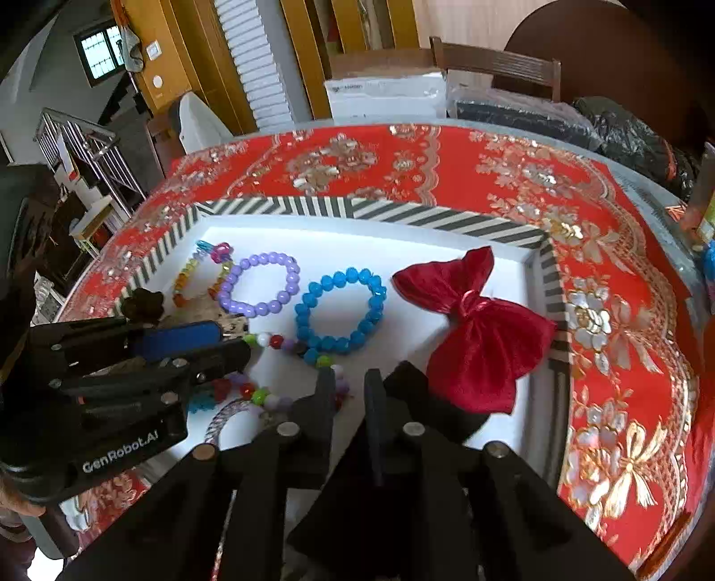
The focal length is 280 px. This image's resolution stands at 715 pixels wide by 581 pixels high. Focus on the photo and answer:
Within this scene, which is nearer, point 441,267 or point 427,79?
point 441,267

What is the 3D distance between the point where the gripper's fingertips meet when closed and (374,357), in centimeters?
3.2

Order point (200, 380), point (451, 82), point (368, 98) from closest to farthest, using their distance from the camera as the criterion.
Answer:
point (200, 380), point (451, 82), point (368, 98)

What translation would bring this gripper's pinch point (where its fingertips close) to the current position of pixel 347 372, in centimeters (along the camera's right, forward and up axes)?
(0.0, 2.6, -0.2)

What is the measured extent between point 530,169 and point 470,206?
14.4 cm

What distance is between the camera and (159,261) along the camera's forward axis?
0.738 ft

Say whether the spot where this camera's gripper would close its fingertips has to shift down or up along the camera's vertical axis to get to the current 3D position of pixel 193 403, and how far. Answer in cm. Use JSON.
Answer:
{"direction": "down", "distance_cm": 2.7}

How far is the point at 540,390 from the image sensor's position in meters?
0.115

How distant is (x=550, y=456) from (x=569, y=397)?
0.093 ft

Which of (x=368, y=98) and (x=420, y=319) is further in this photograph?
(x=368, y=98)

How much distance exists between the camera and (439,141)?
31.6 centimetres

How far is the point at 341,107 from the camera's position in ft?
1.574

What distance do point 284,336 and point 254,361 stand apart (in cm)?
2.6

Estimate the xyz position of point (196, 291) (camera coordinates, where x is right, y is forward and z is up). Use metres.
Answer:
(-0.133, 0.219, 0.013)

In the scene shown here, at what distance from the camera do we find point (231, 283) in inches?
8.30

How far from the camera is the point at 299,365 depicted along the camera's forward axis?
0.163 meters

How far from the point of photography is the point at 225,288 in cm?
20.6

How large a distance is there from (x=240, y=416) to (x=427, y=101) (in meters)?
0.583

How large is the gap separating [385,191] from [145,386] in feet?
0.842

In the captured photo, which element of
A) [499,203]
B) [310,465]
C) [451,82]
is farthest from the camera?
[451,82]

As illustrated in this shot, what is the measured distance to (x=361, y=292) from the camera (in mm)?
185

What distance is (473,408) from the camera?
104 mm

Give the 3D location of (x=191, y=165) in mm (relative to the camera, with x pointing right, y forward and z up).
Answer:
(-337, 470, 307)

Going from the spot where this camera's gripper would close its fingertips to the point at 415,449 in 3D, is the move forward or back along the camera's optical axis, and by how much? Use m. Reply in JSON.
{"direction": "back", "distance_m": 0.060}

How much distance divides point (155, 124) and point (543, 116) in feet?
4.698

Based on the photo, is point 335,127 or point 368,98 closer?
point 335,127

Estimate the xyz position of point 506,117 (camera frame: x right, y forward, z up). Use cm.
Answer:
(30.2, 35.5, 35.3)
